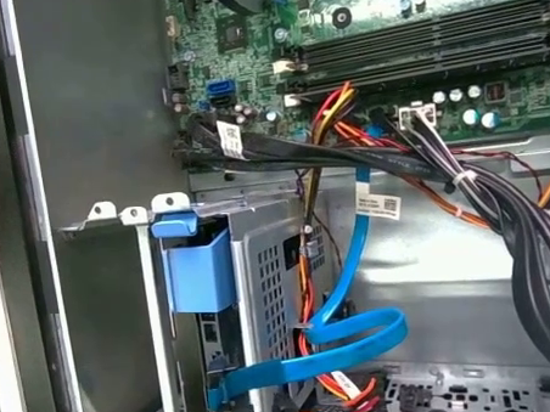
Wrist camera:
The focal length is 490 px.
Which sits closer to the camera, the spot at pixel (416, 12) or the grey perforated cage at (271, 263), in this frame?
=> The grey perforated cage at (271, 263) is nearer the lens.
